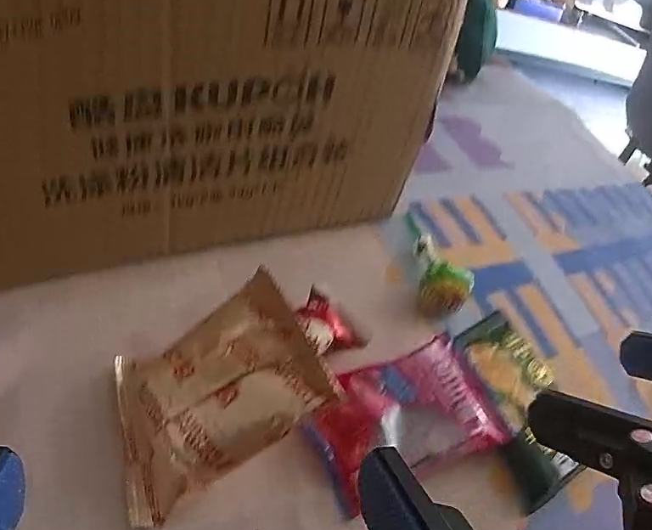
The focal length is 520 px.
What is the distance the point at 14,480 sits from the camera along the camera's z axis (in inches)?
3.60

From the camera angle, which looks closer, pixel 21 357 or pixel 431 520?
pixel 431 520

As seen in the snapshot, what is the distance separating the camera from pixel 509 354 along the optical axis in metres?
0.227

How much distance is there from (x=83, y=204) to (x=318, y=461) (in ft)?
0.442

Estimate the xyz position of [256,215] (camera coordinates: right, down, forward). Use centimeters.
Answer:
(-3.1, -2.3, 23.7)

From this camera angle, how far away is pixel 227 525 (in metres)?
0.159

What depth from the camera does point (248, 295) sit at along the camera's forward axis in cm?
18.2

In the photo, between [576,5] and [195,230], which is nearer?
[195,230]

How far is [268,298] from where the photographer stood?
0.579 ft

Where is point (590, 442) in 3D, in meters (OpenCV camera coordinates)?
(0.080, 0.047, 0.132)

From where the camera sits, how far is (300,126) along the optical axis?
20.8 cm

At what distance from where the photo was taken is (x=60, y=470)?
0.514 ft

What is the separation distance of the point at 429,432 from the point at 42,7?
7.67 inches

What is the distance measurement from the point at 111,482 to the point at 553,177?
0.355m

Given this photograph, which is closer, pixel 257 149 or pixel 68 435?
pixel 68 435

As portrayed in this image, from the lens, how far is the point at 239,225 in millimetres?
238

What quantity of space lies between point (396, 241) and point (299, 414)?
0.144 m

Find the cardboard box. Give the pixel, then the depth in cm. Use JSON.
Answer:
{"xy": [164, 79], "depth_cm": 16.5}
